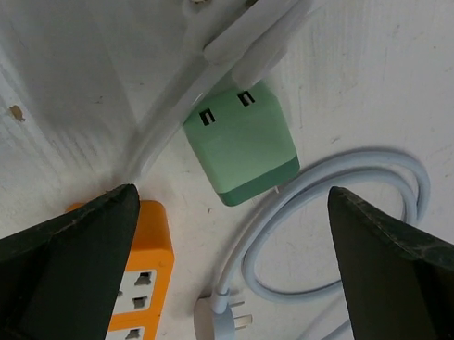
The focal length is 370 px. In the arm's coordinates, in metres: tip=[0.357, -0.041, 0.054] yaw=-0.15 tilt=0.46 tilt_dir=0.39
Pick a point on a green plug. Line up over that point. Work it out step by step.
Green plug: at (237, 133)
Where the gripper would land: (223, 178)
Error right in the image ≈ 0.008 m
Error up in the image ≈ 0.019 m
Image right, in the arm's axes = (cos(yaw), sin(yaw)) = (cos(-0.15), sin(-0.15)) = (0.989, -0.149)
Image up, in the arm's axes = (-sin(yaw), cos(yaw)) = (0.149, 0.989)
Move = error right × image right + error up × image up = 0.008 × (0.989, -0.149) + 0.019 × (0.149, 0.989) = (0.011, 0.018) m
New position = tip + move = (0.357, -0.041) + (0.011, 0.018) = (0.368, -0.023) m
Distance to move = √(0.011² + 0.018²) = 0.021 m
Lined up before the move (within 0.02 m)? 0.021 ≥ 0.02, so no
